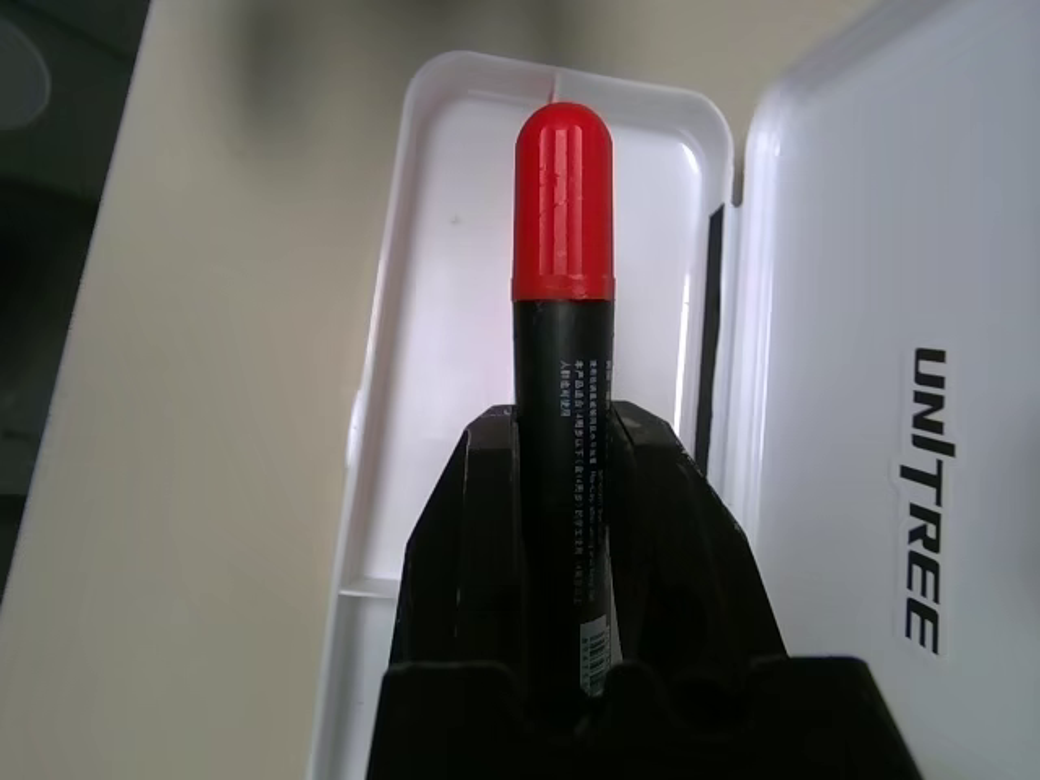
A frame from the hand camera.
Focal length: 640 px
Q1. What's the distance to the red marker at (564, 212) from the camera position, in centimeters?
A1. 10.3 centimeters

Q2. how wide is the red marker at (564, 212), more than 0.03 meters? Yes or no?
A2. no

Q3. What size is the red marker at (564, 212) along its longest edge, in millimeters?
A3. 97 millimeters

